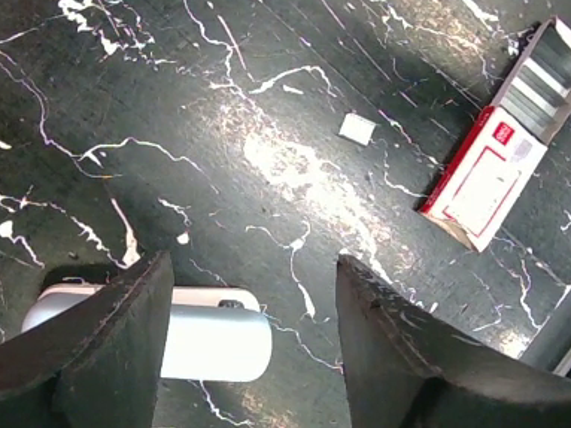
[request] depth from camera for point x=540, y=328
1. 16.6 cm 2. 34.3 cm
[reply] 2
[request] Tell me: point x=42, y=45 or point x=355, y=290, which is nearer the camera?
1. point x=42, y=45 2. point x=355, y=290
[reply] 2
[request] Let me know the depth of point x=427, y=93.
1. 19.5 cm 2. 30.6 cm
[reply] 2
